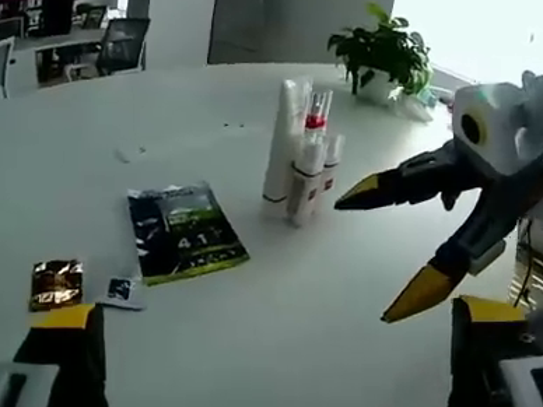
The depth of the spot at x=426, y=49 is 955 millimeters.
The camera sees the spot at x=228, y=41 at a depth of 3150 millimeters.
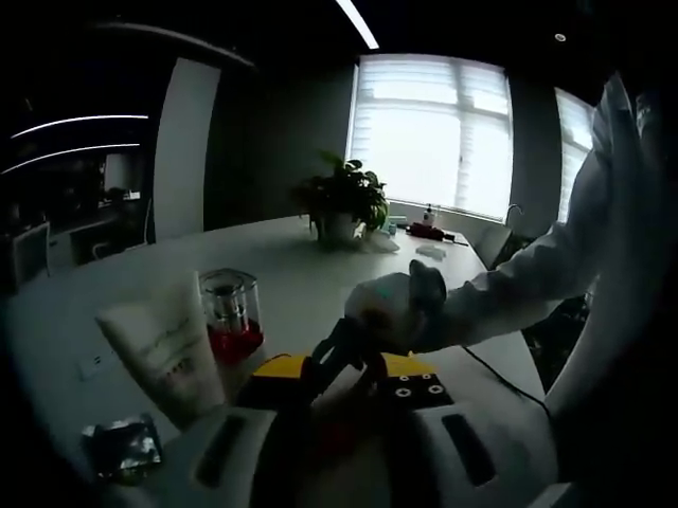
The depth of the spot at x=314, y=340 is 321 millimeters.
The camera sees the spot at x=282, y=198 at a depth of 2646 millimeters.
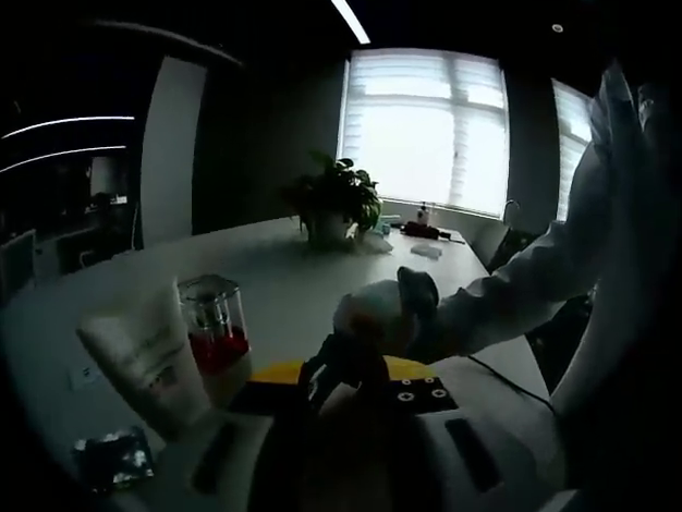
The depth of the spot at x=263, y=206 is 2691 millimeters.
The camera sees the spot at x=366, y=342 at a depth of 182 millimeters.
